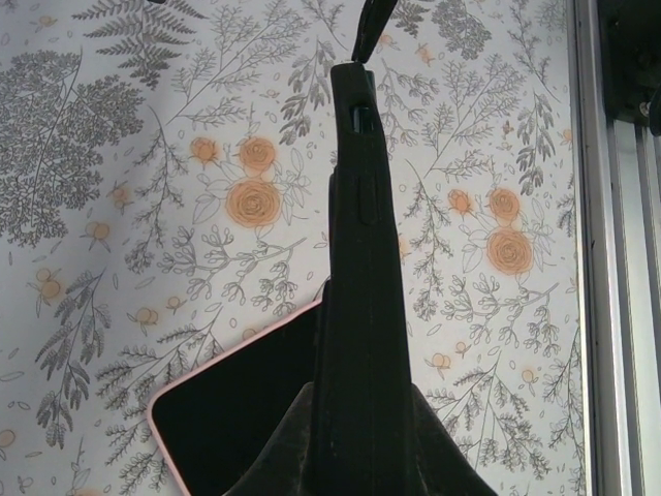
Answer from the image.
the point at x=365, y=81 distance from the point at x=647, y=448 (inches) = 13.7
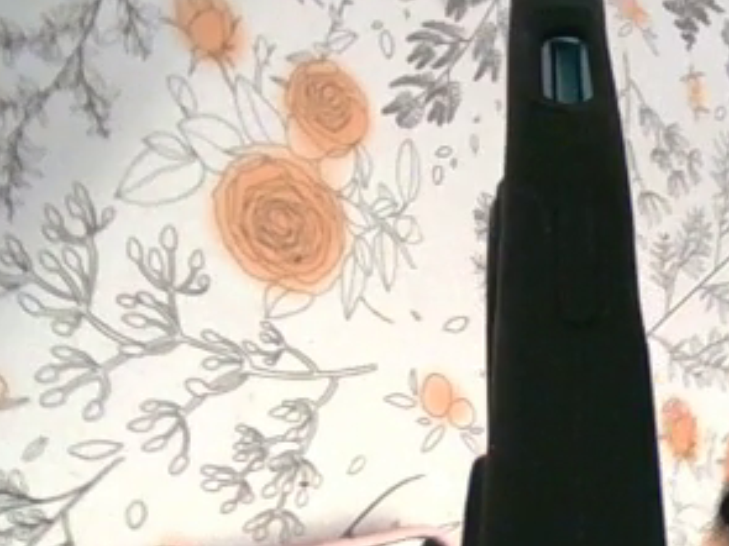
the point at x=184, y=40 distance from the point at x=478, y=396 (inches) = 5.0
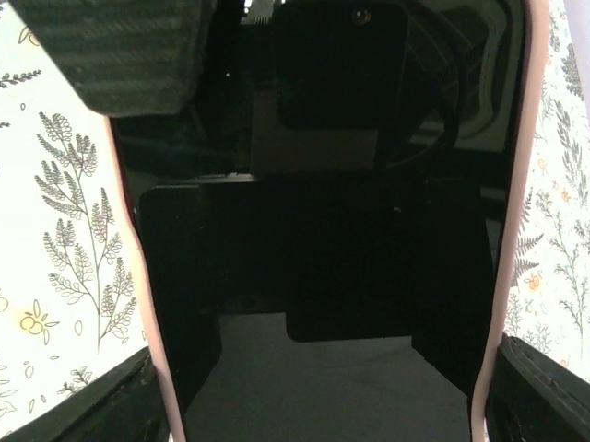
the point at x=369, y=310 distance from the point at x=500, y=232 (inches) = 1.2
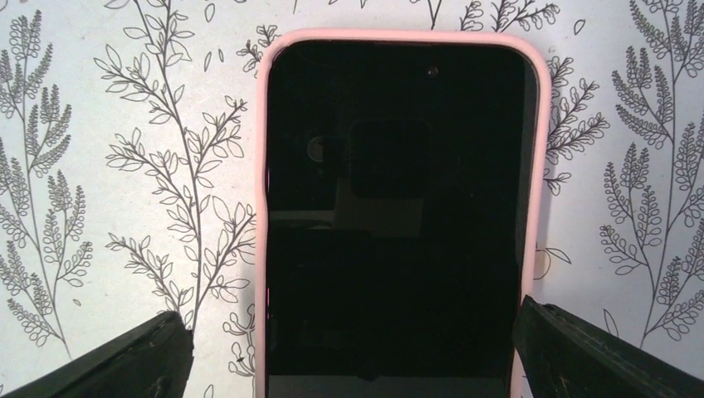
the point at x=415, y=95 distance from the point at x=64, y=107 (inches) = 4.3
